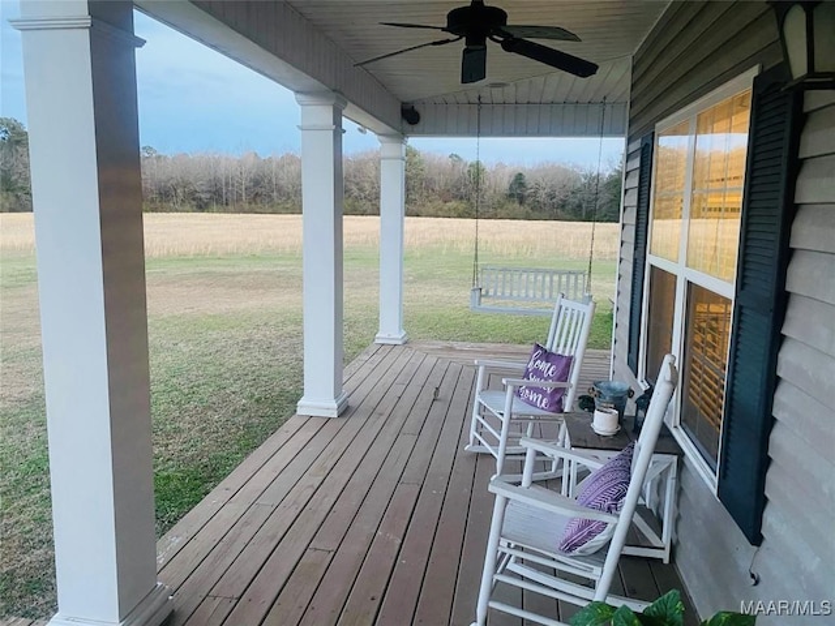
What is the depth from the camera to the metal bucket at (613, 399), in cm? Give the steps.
Edges: (593, 382), (631, 399)
Real size across the line of sight ≈ 19.6 cm
Apparent size = √((631 − 593)² + (399 − 382)²) = 42 px
Focal length ≈ 620 px
Distance from the camera = focal length × real size / apparent size = 620 × 19.6 / 42 = 289.3 cm
